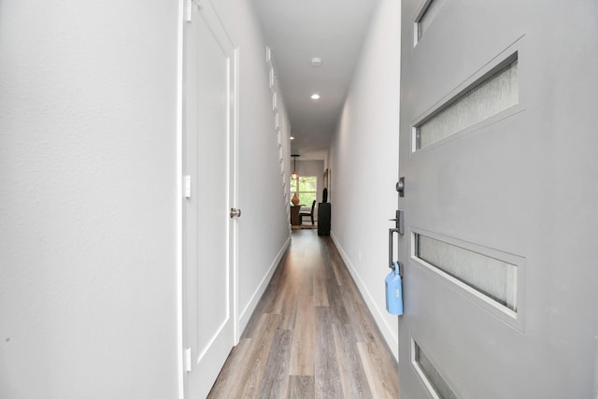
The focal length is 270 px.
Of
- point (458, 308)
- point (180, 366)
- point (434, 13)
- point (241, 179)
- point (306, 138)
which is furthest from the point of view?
point (306, 138)

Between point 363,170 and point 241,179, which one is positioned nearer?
point 241,179

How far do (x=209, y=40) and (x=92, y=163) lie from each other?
1.14m

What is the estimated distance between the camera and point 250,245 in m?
2.31

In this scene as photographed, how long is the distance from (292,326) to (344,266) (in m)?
2.08

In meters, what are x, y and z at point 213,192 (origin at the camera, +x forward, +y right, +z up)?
(1.52, -0.48, 0.04)

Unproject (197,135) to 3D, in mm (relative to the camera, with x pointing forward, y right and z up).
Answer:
(1305, -492, 313)

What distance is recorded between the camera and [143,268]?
0.85 metres

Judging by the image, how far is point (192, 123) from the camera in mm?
1223

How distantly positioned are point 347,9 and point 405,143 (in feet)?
6.67

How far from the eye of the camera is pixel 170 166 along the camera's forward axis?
1.03 m

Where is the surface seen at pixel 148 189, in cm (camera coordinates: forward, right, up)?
(88, -50, 3)

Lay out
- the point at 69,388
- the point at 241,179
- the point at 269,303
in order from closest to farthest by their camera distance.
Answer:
the point at 69,388 < the point at 241,179 < the point at 269,303

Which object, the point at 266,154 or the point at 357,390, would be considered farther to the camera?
the point at 266,154

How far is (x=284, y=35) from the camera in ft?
9.62

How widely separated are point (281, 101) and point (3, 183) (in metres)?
4.38

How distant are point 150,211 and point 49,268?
0.37 meters

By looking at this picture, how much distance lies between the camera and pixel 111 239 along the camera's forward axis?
71 cm

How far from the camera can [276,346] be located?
1.84 metres

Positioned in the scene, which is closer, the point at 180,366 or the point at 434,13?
the point at 434,13

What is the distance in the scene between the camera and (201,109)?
4.45 ft

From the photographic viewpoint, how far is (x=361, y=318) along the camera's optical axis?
2287mm

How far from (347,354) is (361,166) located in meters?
1.96
